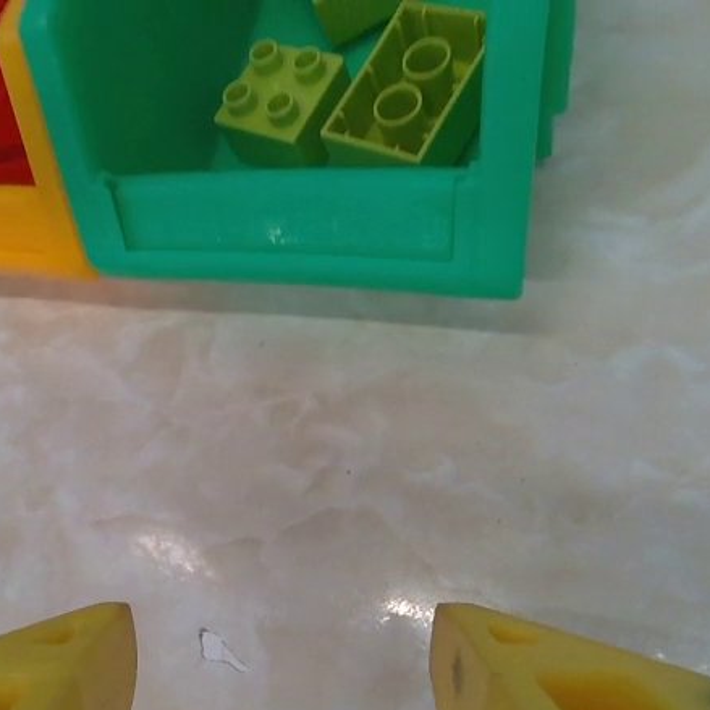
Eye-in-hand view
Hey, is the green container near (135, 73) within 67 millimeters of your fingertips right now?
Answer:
No
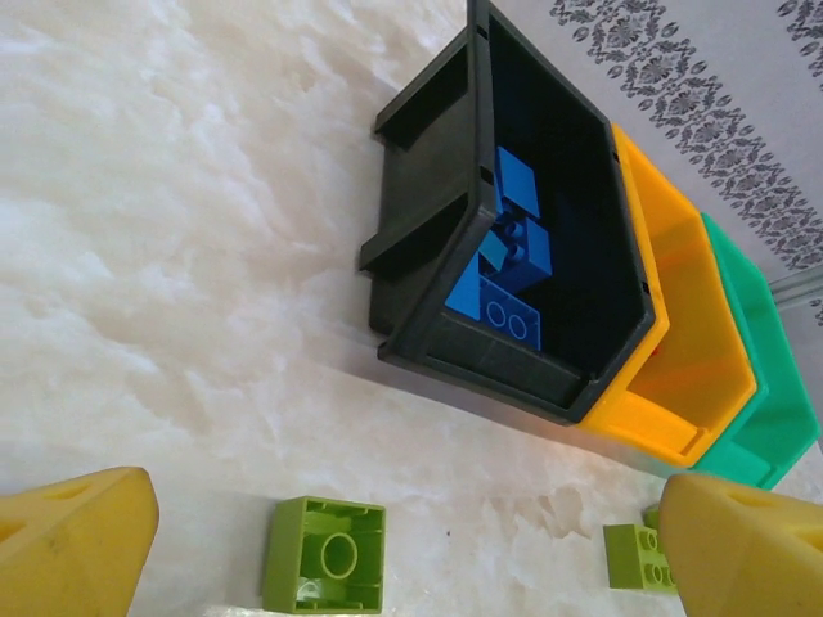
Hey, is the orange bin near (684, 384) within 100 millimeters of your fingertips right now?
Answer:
No
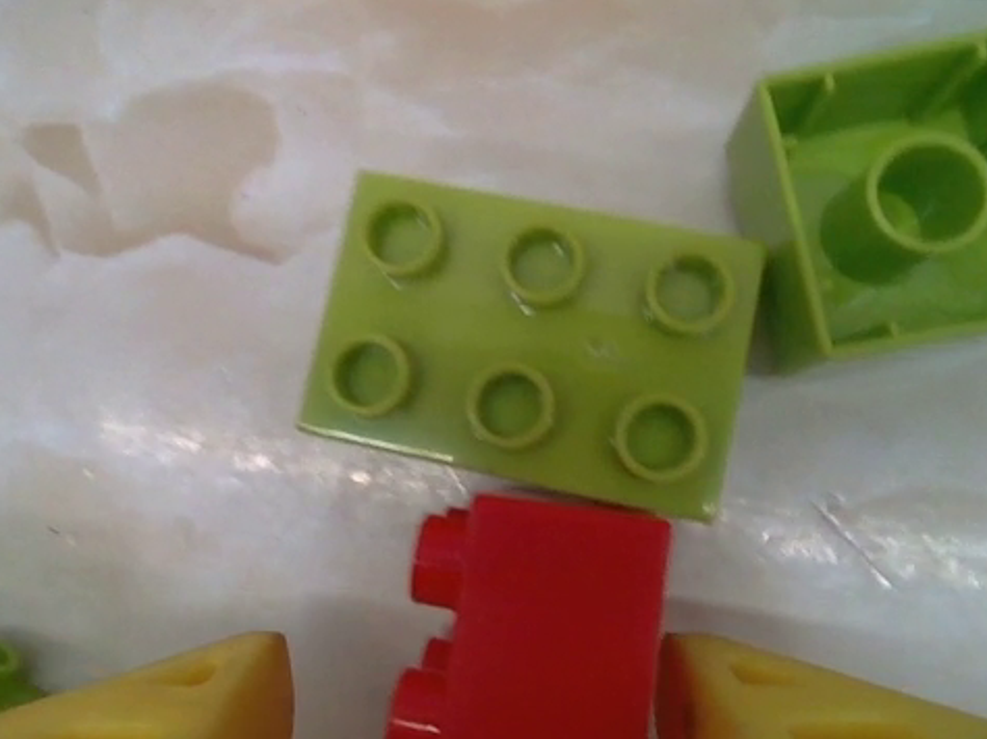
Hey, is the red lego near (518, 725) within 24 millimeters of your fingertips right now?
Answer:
Yes
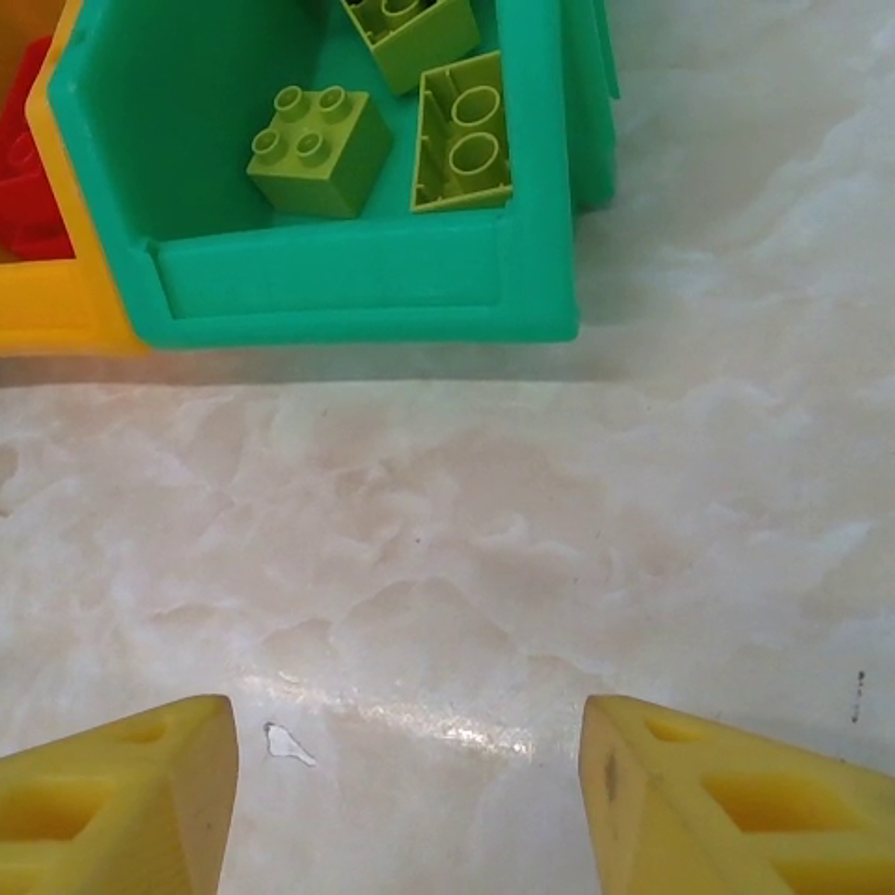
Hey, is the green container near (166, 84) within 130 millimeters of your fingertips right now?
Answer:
No
